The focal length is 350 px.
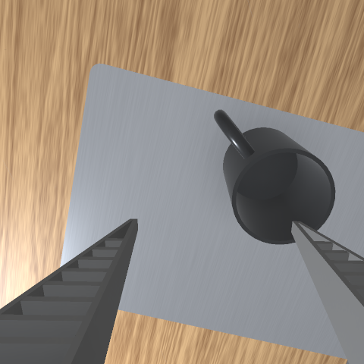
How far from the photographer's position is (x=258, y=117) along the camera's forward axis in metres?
0.313

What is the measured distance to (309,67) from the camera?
299 millimetres

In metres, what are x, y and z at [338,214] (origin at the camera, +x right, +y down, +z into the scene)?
(0.156, 0.033, 0.339)

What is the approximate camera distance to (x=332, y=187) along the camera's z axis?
0.239 m

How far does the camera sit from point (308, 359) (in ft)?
1.301

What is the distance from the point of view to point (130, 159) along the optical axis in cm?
33.0

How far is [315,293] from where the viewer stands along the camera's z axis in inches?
14.49

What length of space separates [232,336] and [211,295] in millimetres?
61

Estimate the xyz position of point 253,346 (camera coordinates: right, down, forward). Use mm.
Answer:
(82, 188, 393)

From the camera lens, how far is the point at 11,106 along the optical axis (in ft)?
1.051

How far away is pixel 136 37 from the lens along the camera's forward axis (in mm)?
297

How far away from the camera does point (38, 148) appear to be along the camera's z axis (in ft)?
1.087

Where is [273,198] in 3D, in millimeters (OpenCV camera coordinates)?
(88, 16, 330)
